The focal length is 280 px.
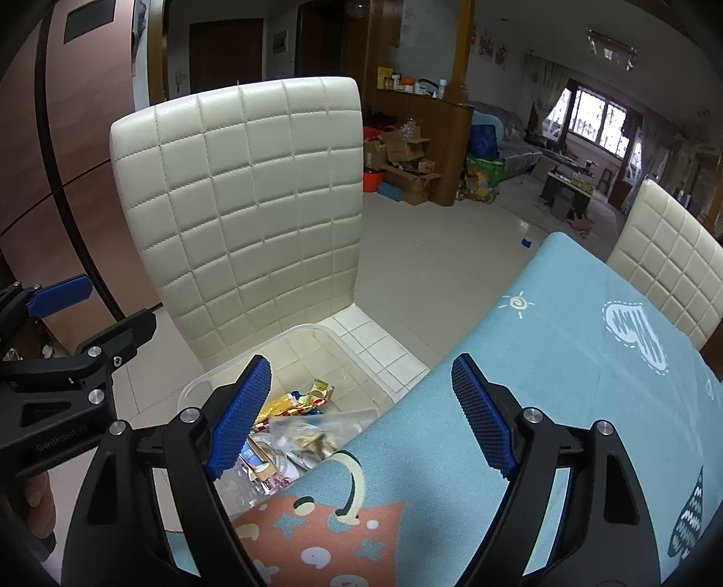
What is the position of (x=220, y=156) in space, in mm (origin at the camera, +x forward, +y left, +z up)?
(313, 190, 182)

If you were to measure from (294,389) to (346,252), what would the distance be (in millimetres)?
290

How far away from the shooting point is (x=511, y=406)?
0.077 m

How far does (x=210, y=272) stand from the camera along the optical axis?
38.7 cm

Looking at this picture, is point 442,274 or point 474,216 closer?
point 442,274

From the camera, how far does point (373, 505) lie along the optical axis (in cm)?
13.8

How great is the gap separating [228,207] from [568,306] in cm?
48.4

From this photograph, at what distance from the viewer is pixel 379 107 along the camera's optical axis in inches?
80.29

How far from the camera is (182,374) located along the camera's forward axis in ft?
3.102

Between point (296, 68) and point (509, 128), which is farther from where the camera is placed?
point (509, 128)

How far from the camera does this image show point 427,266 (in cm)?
154.6

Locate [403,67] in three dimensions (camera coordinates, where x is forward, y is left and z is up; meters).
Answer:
(1.890, -0.381, 1.984)

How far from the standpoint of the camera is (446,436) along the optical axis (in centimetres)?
17.6

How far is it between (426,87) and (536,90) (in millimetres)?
3897

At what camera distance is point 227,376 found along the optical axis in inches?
14.34

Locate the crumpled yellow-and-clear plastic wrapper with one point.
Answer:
[304,439]

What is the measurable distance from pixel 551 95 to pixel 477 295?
202.68 inches

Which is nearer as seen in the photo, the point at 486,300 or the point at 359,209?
the point at 359,209
